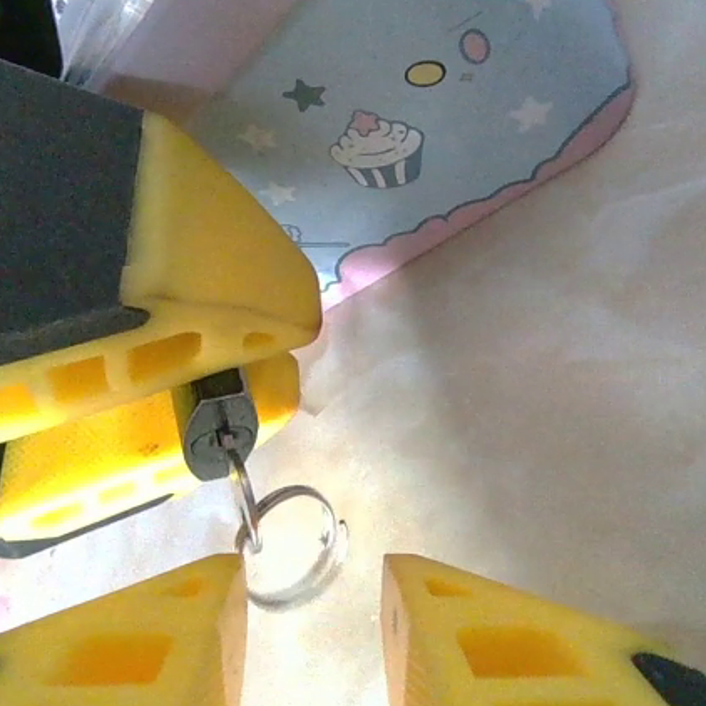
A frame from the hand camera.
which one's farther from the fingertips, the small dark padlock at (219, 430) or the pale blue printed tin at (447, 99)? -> The pale blue printed tin
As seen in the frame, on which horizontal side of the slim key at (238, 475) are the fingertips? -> Right
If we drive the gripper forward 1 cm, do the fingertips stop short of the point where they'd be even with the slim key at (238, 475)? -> Yes
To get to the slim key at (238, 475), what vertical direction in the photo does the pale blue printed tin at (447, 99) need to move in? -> Down
